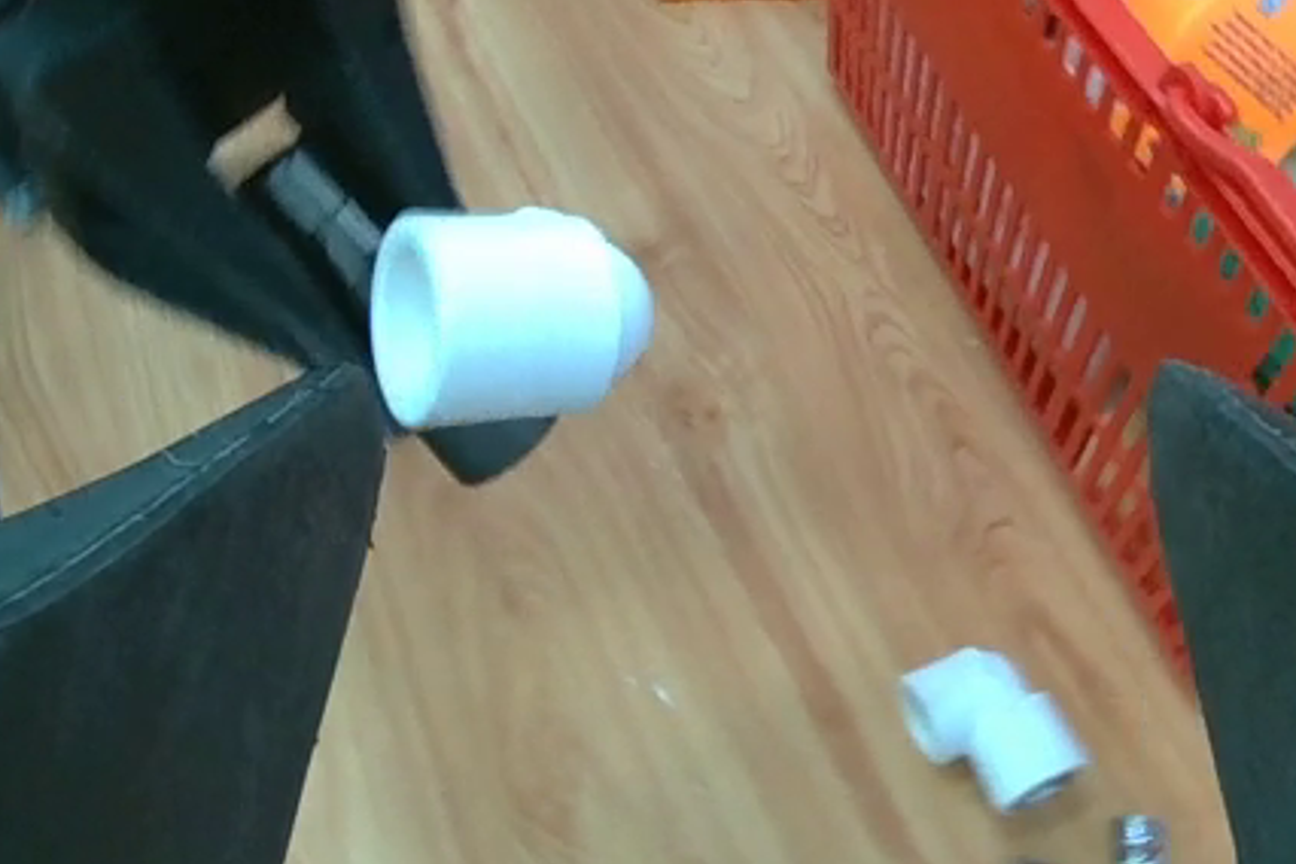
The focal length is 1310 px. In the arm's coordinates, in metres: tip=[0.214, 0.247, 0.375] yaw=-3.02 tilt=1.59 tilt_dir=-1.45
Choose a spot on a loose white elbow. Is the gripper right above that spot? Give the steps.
Loose white elbow: pixel (993, 722)
Spot straight below the gripper: below the picture
Offset right in the picture ≈ 0.122 m
Offset up in the picture ≈ 0.094 m
Picture right, in the arm's axes = (cos(yaw), sin(yaw)) = (cos(-3.02), sin(-3.02)) = (-0.993, -0.121)
Picture up, in the arm's axes = (-sin(yaw), cos(yaw)) = (0.121, -0.993)
Move = offset right * picture right + offset up * picture up = 0.122 * (-0.993, -0.121) + 0.094 * (0.121, -0.993) = (-0.110, -0.108) m
Target = tip + move = (0.214, 0.247) + (-0.110, -0.108) = (0.104, 0.139) m
Length of the move = sqrt((-0.110)^2 + (-0.108)^2) = 0.154 m
Lined up (within 0.02 m)? 0.154 >= 0.02, so no
